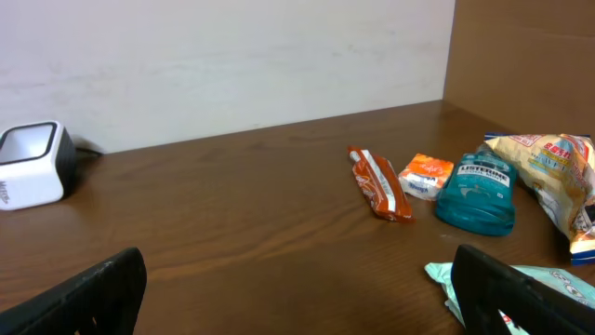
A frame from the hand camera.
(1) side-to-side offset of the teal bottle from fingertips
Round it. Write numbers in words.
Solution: right twenty-one centimetres
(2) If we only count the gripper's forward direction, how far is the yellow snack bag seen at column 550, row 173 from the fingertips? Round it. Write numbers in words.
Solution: twenty-five centimetres
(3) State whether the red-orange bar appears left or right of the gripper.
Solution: right
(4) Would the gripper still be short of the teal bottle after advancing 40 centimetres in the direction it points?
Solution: no
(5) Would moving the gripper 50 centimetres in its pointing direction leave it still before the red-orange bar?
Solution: no
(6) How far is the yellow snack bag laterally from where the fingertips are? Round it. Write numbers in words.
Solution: right thirty centimetres
